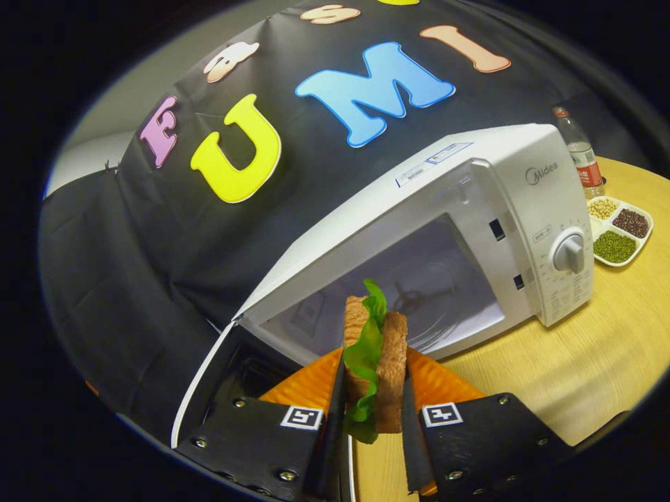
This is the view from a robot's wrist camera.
What depth does the camera see the white microwave near <520, 202> at?
(A) 7.5 inches
(B) 4.4 inches

(B)

The surface at <259, 228> vs the surface at <283, 414>: is the first one nearer the camera?
(A) No
(B) Yes

(A)

What distance separates the surface at <378, 107> from the camera?
(A) 33.3 inches
(B) 16.9 inches

(B)

